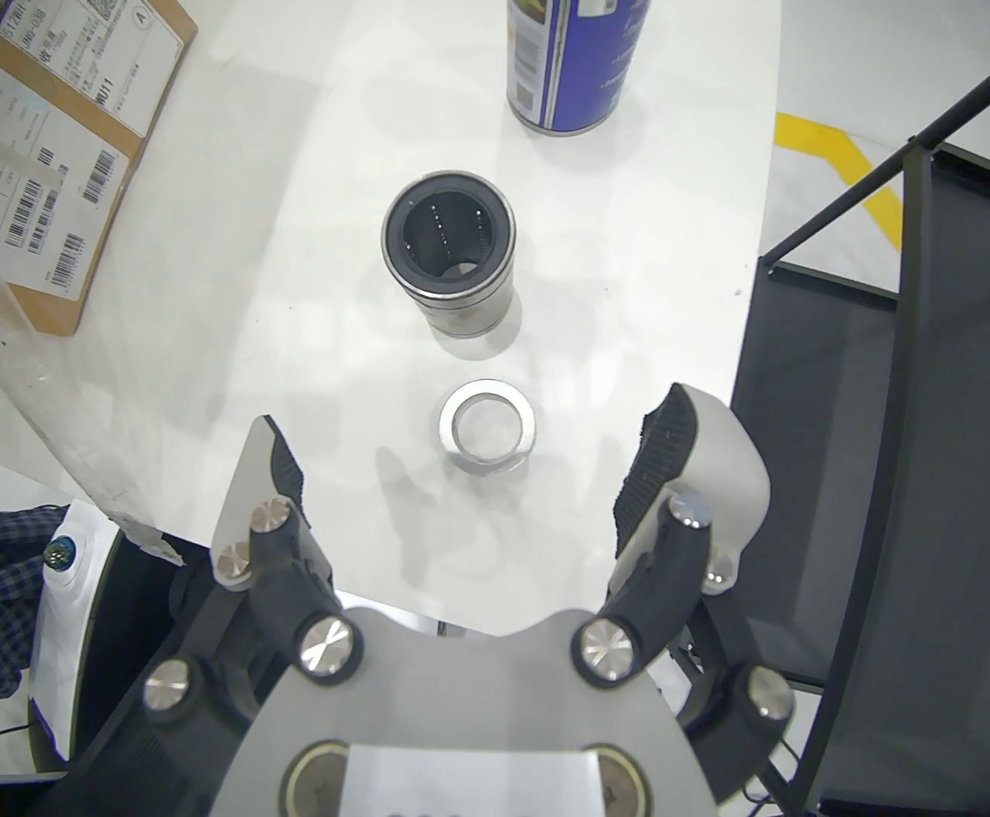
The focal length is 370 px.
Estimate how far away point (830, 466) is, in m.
0.648
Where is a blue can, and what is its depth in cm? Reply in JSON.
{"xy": [568, 49], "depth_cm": 15.0}
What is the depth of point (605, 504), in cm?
19.1
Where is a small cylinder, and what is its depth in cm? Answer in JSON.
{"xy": [448, 230], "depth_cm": 16.3}
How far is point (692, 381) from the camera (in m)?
0.190
